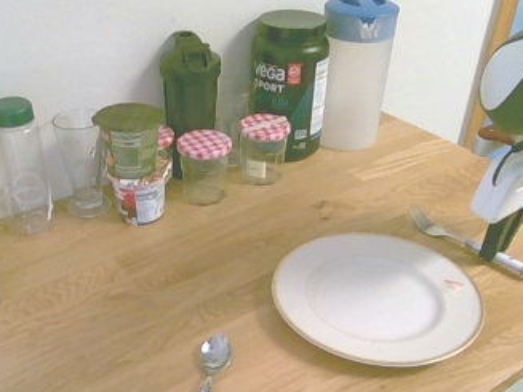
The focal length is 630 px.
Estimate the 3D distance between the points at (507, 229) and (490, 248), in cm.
4.2
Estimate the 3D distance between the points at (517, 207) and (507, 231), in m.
0.057
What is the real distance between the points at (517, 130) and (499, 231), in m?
0.230
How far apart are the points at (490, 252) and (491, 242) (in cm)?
1.6
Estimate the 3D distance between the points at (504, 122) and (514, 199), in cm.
15.5
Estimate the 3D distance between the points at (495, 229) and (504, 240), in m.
0.020
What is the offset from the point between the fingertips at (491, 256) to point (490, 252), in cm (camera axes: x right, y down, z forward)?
-1.0, -0.6, -1.7
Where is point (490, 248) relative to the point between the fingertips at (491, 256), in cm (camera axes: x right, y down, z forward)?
-1.1, -1.0, -2.0
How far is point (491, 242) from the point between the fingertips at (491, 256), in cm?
3.5
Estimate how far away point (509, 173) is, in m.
0.708
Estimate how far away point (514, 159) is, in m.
0.712
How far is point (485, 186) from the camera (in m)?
0.729
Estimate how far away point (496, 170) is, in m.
0.706
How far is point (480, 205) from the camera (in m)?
0.739
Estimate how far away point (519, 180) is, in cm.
71.6
